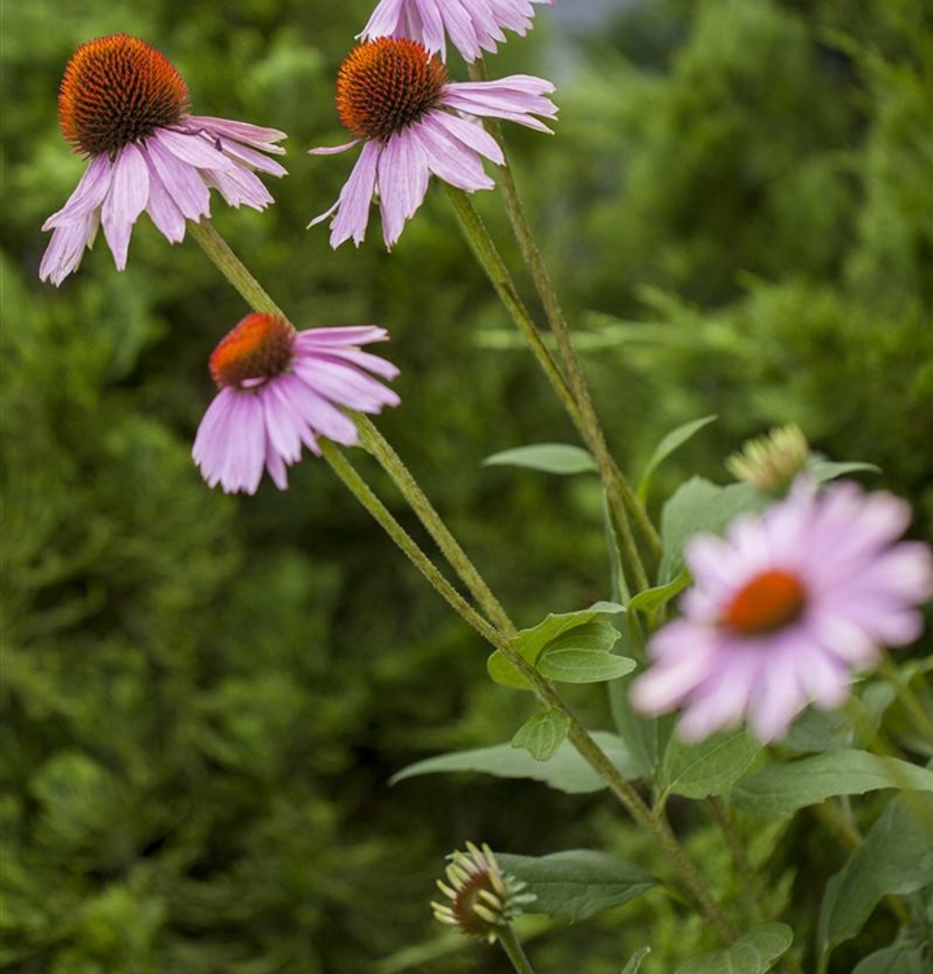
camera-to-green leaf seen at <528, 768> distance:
689 millimeters
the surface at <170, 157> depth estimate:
569 millimeters
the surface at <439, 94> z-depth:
589 millimeters
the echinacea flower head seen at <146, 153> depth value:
574 millimeters
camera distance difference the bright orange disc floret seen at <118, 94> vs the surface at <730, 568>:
171 millimeters
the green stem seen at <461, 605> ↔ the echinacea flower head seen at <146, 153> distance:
151 millimeters
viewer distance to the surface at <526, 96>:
577 millimeters
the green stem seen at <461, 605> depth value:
545 millimeters
